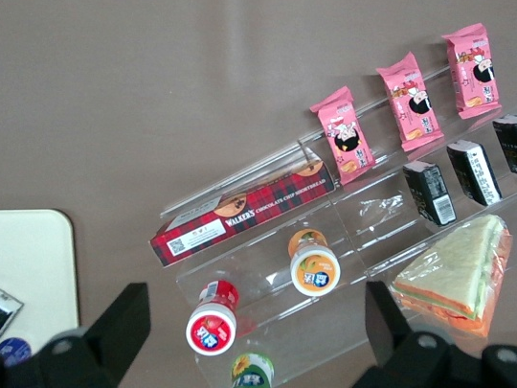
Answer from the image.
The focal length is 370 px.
> Say left or right: where is the black packets relative to the gripper in the picture? Answer in JSON.
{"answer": "right"}
> Tell me which way the sandwich should move sideways to be centred in the frame. Answer in JSON.
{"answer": "left"}
> For reaching the sandwich, does the black packets go up or down in the picture? Answer in JSON.
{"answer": "down"}
